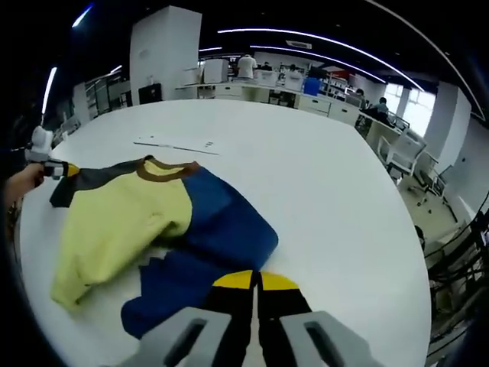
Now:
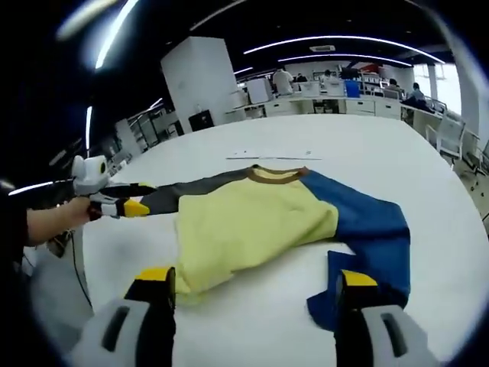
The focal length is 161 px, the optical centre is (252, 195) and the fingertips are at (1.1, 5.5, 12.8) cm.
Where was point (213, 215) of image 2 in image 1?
[91, 214]
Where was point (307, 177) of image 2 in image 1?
[193, 175]
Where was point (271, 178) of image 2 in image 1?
[156, 174]
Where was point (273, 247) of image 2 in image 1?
[122, 255]
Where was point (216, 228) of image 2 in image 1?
[89, 230]
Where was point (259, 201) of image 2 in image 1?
[130, 202]
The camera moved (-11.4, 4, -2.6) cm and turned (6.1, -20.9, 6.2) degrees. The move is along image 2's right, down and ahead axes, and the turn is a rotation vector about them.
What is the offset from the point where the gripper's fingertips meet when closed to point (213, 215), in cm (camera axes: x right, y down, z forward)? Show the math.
Match in image 1: (91, 214)
Lens distortion: too large to triangulate
Estimated depth ~ 27.2 cm
Right of the camera ~ -6.8 cm
Down from the camera ~ 3.6 cm
Offset = (right, down, depth) - fingertips = (-6.8, 3.6, 27.2) - (1.1, 5.5, 12.8) = (-7.9, -1.9, 14.4) cm
Would closing now pinch that exact spot? no
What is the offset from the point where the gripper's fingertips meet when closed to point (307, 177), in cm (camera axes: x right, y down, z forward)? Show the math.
Match in image 1: (193, 175)
Lens distortion: too large to triangulate
Estimated depth ~ 29.5 cm
Right of the camera ~ 10.5 cm
Down from the camera ~ -3.5 cm
Offset = (right, down, depth) - fingertips = (10.5, -3.5, 29.5) - (1.1, 5.5, 12.8) = (9.4, -9.0, 16.7) cm
Would closing now pinch that exact spot? no
